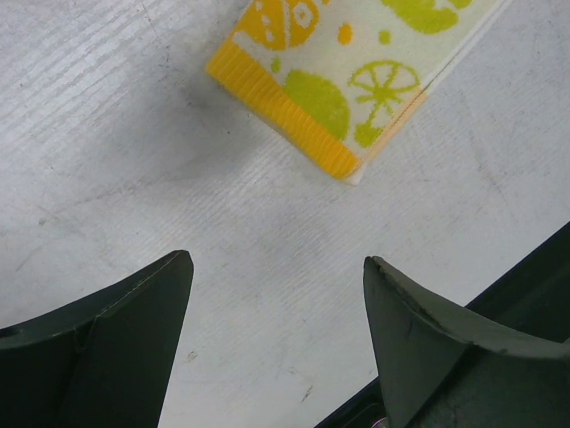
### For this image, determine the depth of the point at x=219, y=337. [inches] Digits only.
10.8

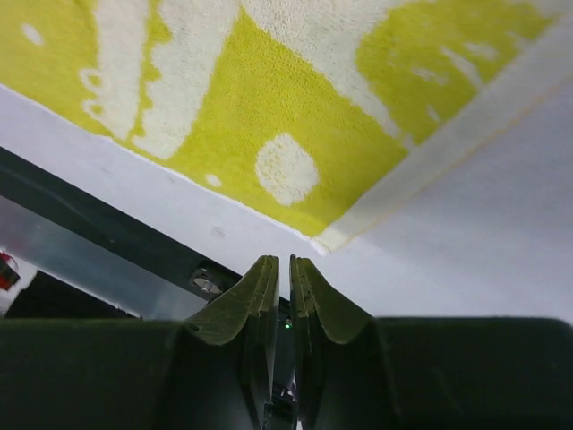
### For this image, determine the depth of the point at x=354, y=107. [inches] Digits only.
4.8

